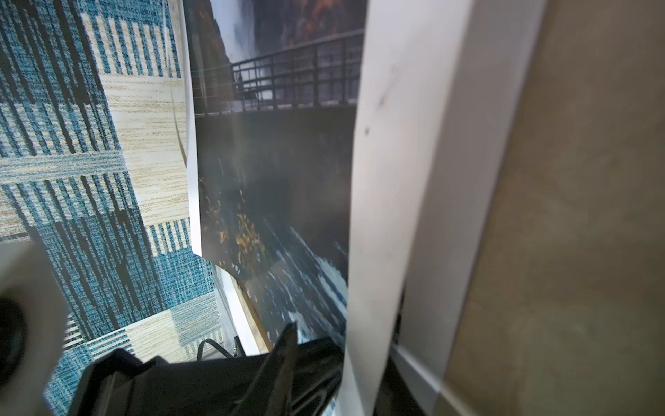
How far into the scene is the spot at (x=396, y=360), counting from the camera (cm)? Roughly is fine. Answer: Depth: 8 centimeters.
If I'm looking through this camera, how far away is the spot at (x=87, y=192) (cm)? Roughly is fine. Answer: That's 40 centimeters.
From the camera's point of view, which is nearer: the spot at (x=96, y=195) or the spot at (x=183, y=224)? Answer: Looks like the spot at (x=96, y=195).
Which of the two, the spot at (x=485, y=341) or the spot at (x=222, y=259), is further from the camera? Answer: The spot at (x=222, y=259) is further.
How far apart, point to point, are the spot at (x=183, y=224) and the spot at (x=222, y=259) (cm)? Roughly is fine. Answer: It comes to 33 centimeters.
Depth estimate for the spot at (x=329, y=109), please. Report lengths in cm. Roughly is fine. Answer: It's roughly 8 centimeters from the lens.
